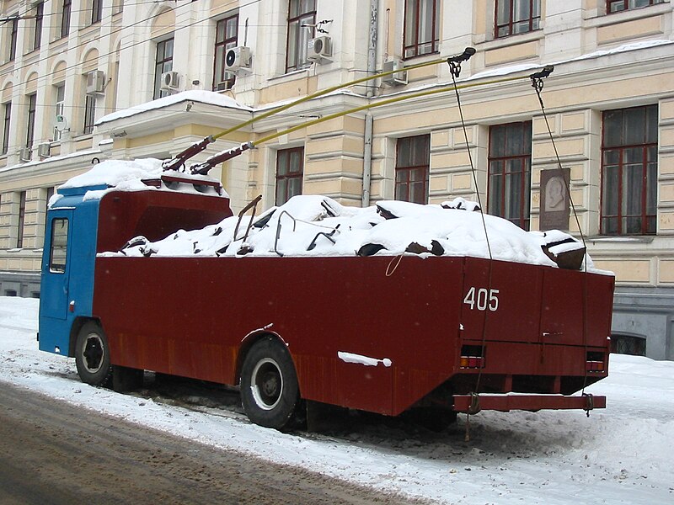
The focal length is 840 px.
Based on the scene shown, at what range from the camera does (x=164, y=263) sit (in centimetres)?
970

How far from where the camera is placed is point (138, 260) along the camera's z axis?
33.2 feet

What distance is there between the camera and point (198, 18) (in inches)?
962

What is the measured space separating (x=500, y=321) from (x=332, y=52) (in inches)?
552

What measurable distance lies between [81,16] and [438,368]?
28.2 m

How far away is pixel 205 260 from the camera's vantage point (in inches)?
359

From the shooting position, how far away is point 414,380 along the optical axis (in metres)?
6.86

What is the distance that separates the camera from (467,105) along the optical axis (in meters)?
17.5

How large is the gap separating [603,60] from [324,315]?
9746 mm

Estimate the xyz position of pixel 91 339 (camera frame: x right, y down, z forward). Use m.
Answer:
(-3.25, 1.15, 11.09)

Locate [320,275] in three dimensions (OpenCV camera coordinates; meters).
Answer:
(-0.15, 0.21, 7.71)

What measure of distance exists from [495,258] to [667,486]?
225 cm

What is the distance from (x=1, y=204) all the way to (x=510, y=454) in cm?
3210

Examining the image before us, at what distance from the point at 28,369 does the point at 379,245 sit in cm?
737

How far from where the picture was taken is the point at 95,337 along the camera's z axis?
11008 millimetres

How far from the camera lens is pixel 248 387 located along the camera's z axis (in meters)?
8.50

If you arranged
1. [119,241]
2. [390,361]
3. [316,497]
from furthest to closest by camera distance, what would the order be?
[119,241], [390,361], [316,497]

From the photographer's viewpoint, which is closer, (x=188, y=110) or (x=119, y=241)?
(x=119, y=241)

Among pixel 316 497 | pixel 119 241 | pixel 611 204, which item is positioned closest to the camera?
pixel 316 497

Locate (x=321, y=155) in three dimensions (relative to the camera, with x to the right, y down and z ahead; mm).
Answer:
(-371, -2314, 19922)

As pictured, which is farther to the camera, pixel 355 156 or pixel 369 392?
pixel 355 156

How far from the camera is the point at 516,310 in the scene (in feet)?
23.3
